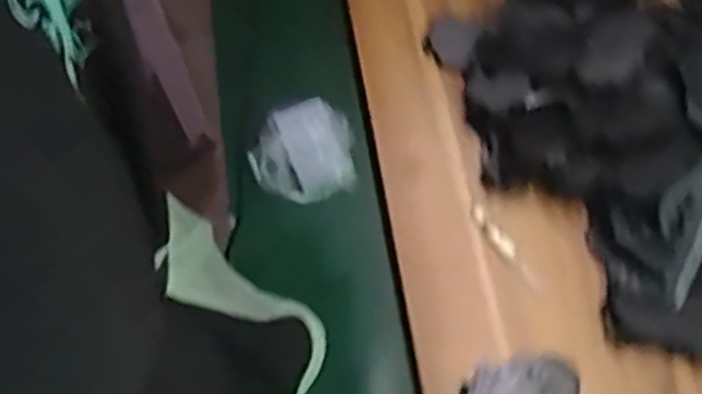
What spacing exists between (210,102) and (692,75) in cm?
56.9

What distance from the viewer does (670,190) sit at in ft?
2.658

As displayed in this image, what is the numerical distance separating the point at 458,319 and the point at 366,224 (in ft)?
0.501

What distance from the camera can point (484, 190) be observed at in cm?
87.9

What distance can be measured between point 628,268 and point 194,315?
19.17 inches

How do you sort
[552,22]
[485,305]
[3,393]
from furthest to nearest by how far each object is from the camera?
[552,22], [485,305], [3,393]

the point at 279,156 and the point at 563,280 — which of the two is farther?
the point at 279,156

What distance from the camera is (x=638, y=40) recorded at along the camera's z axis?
910 millimetres

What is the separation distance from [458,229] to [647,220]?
193 millimetres

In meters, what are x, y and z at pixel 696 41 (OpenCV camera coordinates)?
(0.390, -0.175, 0.896)

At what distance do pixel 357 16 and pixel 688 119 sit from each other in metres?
0.402

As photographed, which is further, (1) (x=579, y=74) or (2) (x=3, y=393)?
(1) (x=579, y=74)

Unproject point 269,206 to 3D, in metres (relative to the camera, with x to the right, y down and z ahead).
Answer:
(-0.095, 0.011, 0.920)

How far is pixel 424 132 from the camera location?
36.34 inches

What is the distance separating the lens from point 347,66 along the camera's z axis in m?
0.970

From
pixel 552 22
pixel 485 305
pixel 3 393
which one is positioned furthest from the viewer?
pixel 552 22

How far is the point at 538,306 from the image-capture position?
0.816 metres

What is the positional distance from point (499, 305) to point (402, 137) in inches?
9.02

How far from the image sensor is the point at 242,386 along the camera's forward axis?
59.2 centimetres

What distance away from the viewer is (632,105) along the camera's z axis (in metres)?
0.872

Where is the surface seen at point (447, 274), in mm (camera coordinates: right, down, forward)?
(103, 83, 844)

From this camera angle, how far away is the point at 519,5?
0.942m
